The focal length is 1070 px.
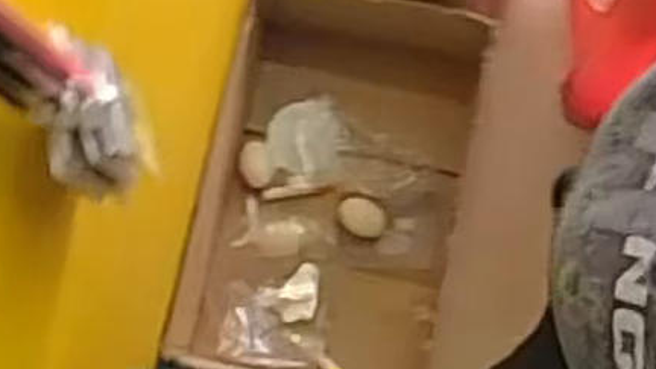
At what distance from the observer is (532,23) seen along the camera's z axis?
57.49 inches

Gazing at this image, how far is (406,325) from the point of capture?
55.70 inches

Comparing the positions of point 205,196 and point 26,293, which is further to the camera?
point 205,196

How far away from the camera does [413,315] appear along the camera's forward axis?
1.39 metres

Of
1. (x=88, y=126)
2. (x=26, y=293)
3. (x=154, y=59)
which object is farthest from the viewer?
(x=154, y=59)

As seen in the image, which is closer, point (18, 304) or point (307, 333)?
point (18, 304)

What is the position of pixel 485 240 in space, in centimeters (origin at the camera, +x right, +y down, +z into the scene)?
(21.4, 7.7, 145.8)

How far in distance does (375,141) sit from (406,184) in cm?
7.4

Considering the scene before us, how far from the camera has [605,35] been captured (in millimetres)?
1243

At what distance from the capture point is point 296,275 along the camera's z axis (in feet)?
4.65

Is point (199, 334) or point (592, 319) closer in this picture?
point (592, 319)

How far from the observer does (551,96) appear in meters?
1.48

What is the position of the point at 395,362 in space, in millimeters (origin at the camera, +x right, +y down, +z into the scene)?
(89, 235, 1411)

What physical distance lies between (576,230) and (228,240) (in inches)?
37.86

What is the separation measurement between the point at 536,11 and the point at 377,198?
0.34m

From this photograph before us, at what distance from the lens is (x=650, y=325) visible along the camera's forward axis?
0.40 meters

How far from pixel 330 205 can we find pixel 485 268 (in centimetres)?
23.4

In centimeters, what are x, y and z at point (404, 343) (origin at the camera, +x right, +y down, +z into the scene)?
(10.2, 21.1, 141.5)

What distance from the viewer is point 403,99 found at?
1.47 metres

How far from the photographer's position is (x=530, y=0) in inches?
57.28

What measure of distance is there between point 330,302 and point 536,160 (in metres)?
0.35

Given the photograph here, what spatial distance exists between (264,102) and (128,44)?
0.23 m

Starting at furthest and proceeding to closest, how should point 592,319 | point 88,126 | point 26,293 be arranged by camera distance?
point 26,293, point 88,126, point 592,319
